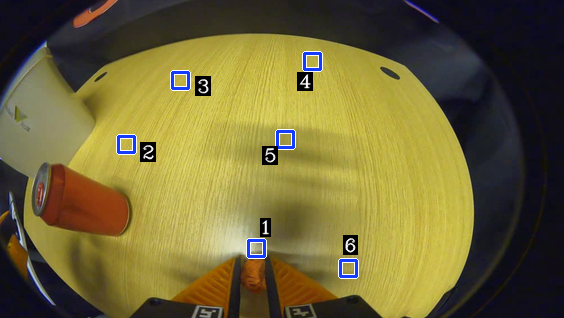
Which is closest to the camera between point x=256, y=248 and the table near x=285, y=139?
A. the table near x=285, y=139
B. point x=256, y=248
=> B
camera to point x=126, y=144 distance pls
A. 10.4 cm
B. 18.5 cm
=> B
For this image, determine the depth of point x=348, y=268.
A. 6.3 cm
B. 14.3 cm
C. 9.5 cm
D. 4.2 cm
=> B
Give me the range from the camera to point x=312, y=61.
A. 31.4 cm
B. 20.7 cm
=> A
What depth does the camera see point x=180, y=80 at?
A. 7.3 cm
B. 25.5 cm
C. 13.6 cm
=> B
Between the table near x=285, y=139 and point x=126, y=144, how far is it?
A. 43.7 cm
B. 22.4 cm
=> B
